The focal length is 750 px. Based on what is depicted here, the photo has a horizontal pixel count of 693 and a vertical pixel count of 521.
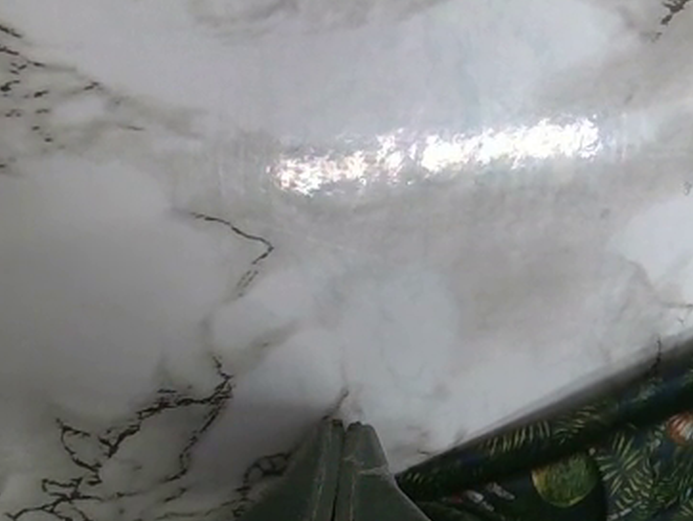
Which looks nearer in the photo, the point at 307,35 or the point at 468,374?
the point at 307,35

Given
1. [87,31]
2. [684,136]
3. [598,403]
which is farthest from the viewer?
[598,403]

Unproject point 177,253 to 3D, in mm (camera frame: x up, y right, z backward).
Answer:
(1, -27, -124)

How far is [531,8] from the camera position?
0.415 feet

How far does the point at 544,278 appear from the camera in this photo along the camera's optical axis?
5.96 inches

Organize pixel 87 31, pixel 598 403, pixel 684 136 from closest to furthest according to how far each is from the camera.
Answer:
pixel 87 31
pixel 684 136
pixel 598 403

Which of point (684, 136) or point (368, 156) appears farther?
point (684, 136)

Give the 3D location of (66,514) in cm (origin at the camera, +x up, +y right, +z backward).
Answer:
(-4.7, -5.2, -13.7)

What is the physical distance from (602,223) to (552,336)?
26 millimetres

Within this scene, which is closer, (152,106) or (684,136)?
(152,106)

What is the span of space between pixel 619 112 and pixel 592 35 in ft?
0.053

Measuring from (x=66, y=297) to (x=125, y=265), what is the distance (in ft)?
0.035

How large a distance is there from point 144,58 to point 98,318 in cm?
4.2

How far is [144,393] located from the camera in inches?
5.20

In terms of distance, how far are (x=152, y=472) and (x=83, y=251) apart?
0.151 feet

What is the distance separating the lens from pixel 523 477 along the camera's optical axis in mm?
162

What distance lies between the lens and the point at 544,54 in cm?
13.1

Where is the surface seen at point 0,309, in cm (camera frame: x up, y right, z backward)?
(-0.8, -5.4, -11.8)

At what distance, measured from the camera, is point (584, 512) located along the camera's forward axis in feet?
0.549

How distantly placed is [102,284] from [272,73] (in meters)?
0.043

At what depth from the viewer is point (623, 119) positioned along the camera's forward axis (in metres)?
0.142

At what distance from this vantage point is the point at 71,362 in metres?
0.125

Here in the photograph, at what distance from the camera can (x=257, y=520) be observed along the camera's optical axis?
9.2cm
